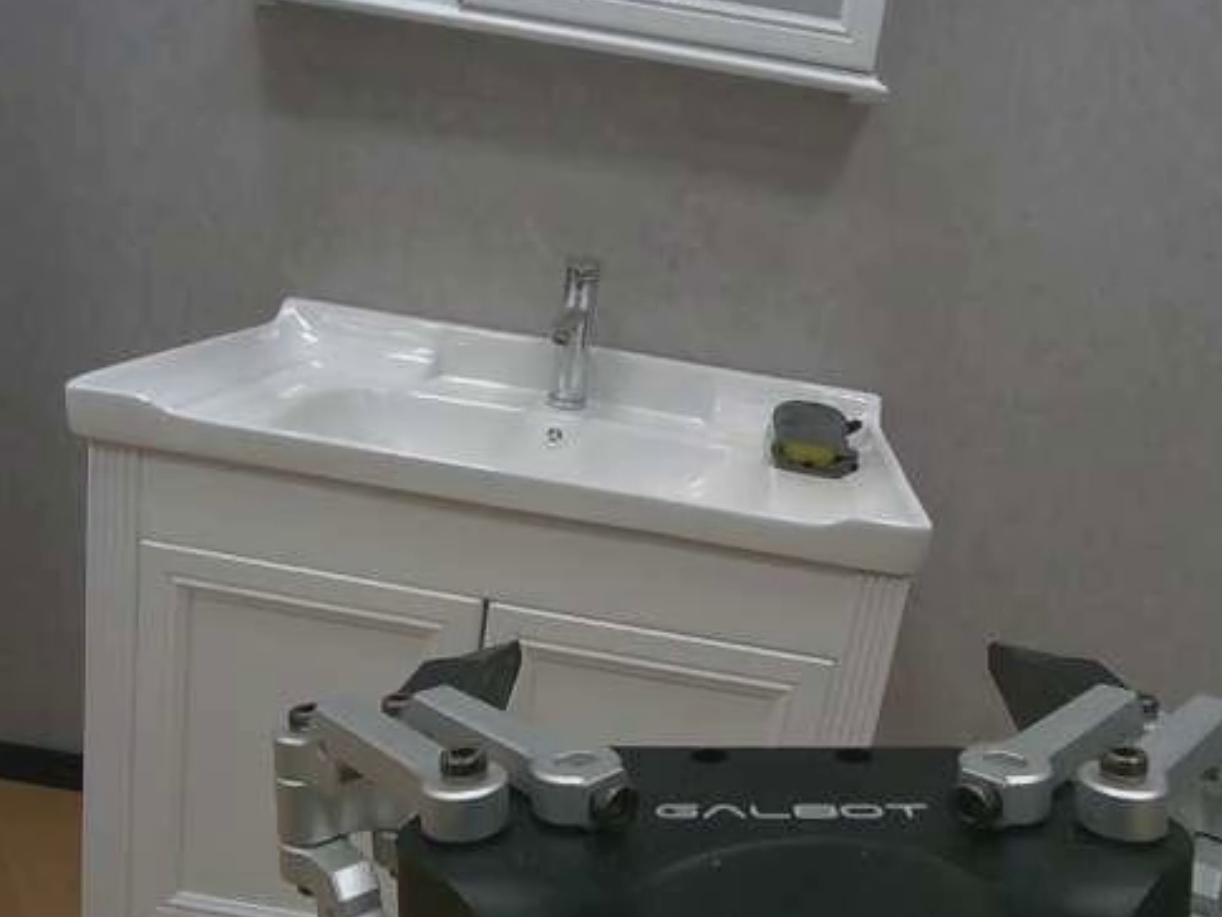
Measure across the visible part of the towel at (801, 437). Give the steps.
True size ≈ 9.4 cm
Edge pixels: (772, 436), (850, 441)
Size in the image = sqrt((850 - 772)^2 + (441 - 436)^2) = 78 px
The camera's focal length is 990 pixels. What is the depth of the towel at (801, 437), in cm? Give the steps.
Distance from the camera = focal length * true size / size in the image = 990 * 9.4 / 78 = 119.3 cm
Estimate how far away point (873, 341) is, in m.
1.314
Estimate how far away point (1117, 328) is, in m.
1.297
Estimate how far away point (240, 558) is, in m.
0.916
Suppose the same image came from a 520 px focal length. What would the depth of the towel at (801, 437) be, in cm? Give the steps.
Distance from the camera = focal length * true size / size in the image = 520 * 9.4 / 78 = 62.7 cm
